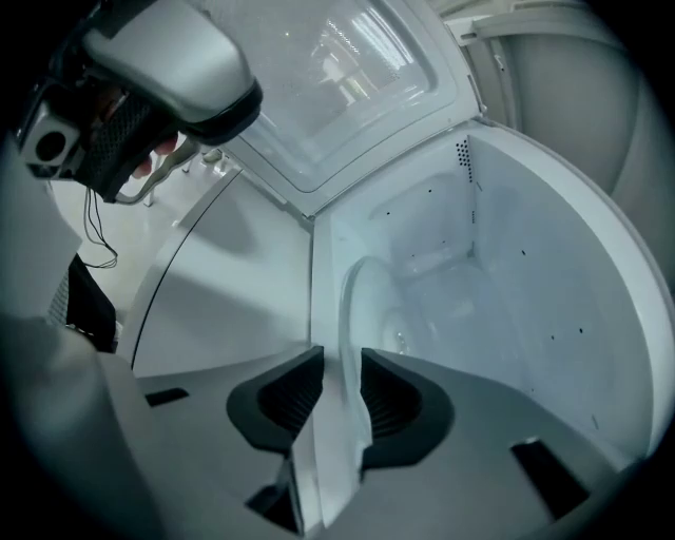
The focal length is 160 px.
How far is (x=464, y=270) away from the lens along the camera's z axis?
0.270m

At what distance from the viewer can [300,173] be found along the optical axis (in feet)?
0.507

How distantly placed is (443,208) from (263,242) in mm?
236

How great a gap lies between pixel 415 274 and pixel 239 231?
324 millimetres

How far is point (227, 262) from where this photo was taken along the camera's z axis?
0.385 ft

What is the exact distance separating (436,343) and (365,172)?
31.3 centimetres

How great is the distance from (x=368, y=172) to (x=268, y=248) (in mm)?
133

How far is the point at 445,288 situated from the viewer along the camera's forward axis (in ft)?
0.940

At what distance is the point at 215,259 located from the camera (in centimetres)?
10.9

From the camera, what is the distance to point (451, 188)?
0.535ft

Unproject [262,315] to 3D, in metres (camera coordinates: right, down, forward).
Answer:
(-0.067, 0.041, 0.127)

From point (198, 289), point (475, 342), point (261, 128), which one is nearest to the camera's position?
point (198, 289)

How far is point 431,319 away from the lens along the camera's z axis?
0.936 ft

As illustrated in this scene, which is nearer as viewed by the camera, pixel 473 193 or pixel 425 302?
pixel 473 193

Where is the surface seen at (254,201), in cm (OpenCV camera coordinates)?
(-9.6, -7.6, 16.1)

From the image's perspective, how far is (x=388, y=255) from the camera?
27.8 cm

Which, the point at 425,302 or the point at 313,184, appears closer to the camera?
the point at 313,184

